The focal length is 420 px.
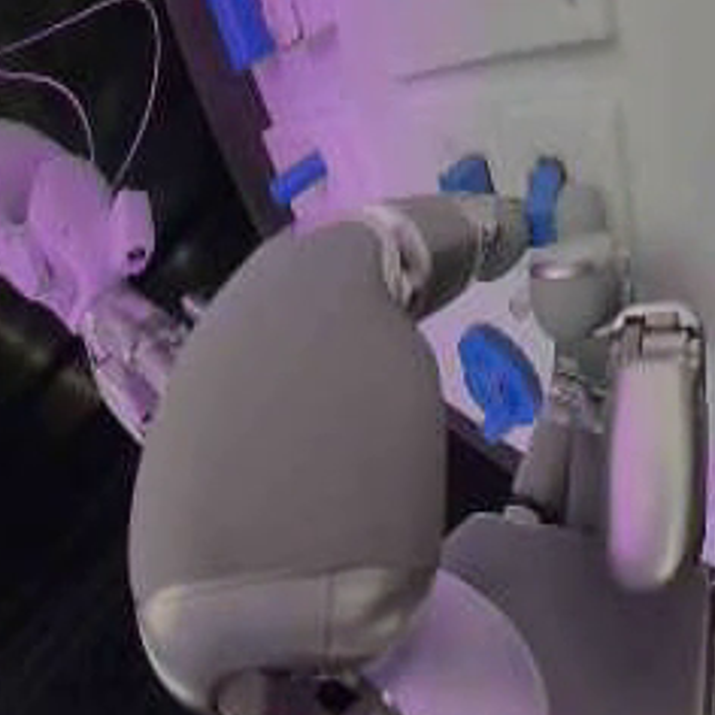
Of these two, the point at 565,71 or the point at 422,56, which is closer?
the point at 565,71

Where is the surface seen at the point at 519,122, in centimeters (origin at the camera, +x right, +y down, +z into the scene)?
(5.3, -6.5, 12.4)

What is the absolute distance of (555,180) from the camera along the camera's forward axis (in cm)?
11.7

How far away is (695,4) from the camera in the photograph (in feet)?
0.20

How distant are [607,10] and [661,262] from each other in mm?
71

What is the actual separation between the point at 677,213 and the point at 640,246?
0.02 meters

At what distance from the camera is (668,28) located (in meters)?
0.07

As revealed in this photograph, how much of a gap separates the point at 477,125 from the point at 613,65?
6.2 cm

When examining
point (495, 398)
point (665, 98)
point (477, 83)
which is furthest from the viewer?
point (495, 398)

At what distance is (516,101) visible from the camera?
124mm

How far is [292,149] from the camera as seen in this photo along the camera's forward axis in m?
0.32

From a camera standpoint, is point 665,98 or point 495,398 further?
point 495,398

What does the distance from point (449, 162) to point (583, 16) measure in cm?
8.9

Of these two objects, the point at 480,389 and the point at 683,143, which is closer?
the point at 683,143

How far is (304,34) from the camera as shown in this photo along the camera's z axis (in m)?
0.19

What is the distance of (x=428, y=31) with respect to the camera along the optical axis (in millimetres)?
134

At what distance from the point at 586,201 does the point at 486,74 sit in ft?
0.18

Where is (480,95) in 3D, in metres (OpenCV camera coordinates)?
(0.043, -0.079, 0.137)

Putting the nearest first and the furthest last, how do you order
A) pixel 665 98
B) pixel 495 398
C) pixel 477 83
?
pixel 665 98
pixel 477 83
pixel 495 398

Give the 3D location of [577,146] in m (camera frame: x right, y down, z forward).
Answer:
(0.068, -0.054, 0.110)

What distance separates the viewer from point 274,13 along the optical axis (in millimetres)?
208

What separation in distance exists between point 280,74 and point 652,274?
271 mm

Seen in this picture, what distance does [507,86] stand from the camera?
12.5cm
